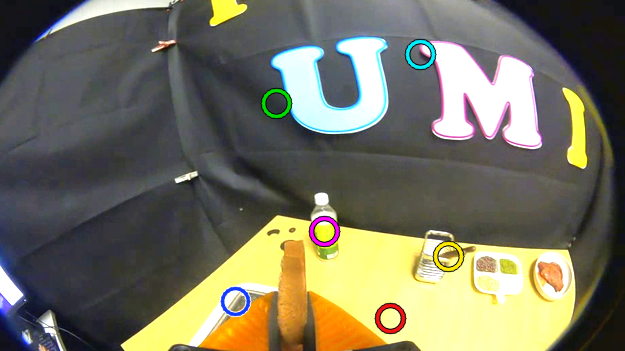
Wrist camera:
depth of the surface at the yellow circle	39 cm
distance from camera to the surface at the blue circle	29 cm
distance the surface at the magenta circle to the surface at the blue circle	31 cm
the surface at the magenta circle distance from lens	55 cm
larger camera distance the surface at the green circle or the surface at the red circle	the surface at the green circle
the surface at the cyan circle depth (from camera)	46 cm
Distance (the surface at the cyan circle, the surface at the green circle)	49 cm
